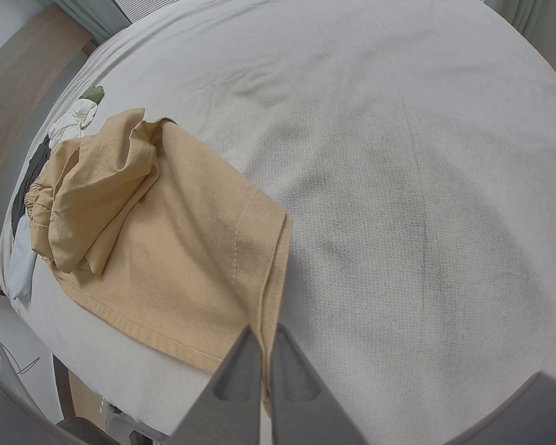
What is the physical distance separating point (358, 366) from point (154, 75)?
1.768 feet

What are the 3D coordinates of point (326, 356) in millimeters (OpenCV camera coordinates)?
(38, 100, 131)

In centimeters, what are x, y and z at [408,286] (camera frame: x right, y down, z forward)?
(9.9, 4.8, 13.2)

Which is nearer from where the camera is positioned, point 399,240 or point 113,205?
point 399,240

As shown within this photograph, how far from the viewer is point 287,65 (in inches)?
8.70

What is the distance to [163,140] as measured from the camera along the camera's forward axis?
0.562ft

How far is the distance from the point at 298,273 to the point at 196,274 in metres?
0.08

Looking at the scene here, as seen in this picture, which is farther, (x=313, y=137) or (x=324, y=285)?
(x=313, y=137)

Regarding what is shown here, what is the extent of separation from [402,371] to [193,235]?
0.19 m

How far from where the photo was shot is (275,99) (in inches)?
8.05

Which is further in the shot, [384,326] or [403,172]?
[403,172]

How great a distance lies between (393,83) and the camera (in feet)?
0.60

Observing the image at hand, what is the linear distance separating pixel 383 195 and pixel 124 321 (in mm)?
272

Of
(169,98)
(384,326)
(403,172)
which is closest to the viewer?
(384,326)

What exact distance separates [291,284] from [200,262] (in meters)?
0.07

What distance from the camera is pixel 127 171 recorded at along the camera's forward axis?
0.15m

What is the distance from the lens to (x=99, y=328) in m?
0.17

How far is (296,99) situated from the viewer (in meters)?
0.20

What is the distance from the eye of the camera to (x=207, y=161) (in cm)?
13.9

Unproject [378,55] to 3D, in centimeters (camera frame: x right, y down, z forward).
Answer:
(13.9, -22.2, 20.1)

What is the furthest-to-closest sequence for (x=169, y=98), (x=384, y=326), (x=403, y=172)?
(x=169, y=98) > (x=403, y=172) > (x=384, y=326)

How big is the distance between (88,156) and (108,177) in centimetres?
3.8

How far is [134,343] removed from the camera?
0.16 meters
